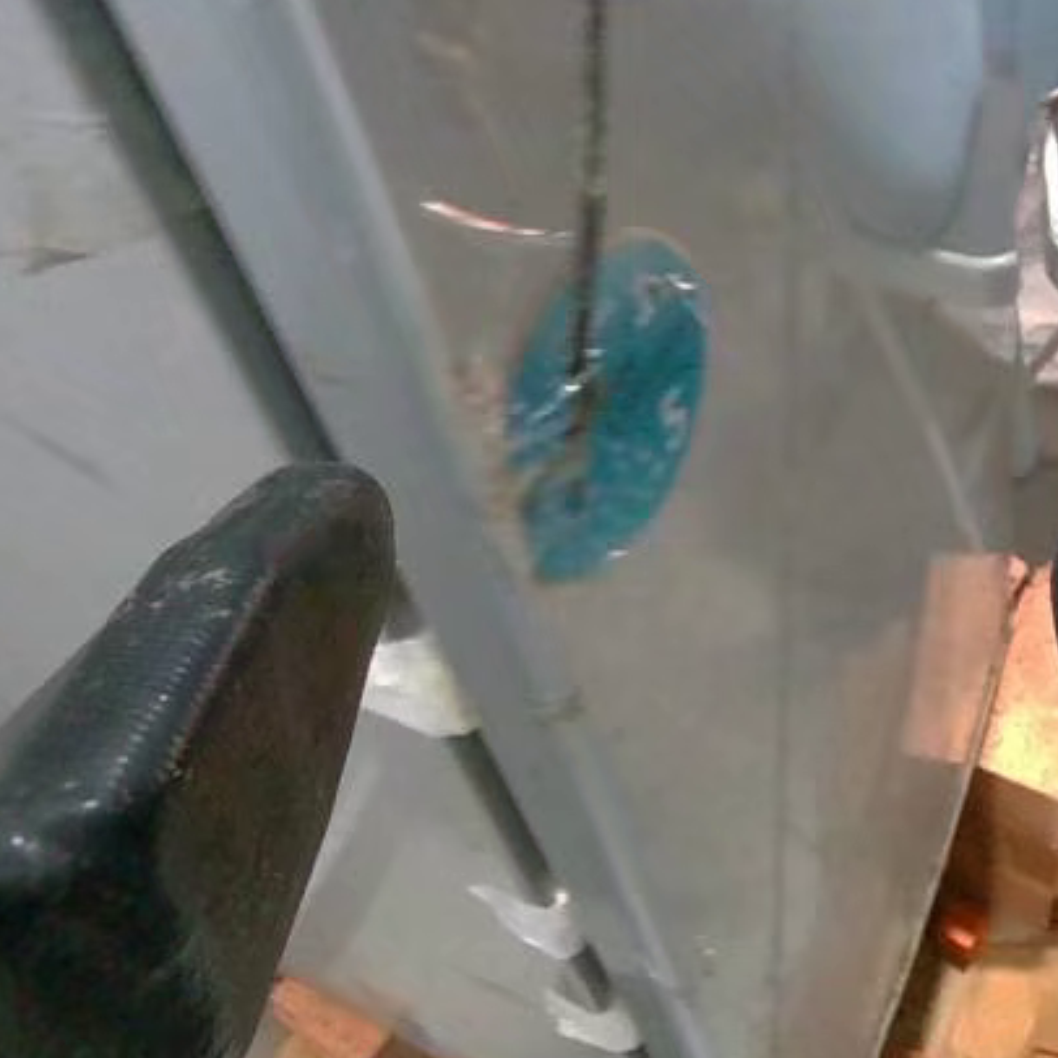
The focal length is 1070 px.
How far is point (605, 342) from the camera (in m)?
0.215
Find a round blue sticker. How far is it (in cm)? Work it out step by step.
Pixel: (600, 475)
Edges: (575, 577), (632, 235)
Span in pixels = √((632 - 575)² + (577 - 235)²) = 347 px
Physical span ≈ 7.2 cm
Distance from the camera = focal length × physical span / span in pixels = 1070 × 7.2 / 347 = 22.2 cm
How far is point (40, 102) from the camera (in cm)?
16.3
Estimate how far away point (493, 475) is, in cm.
19.5
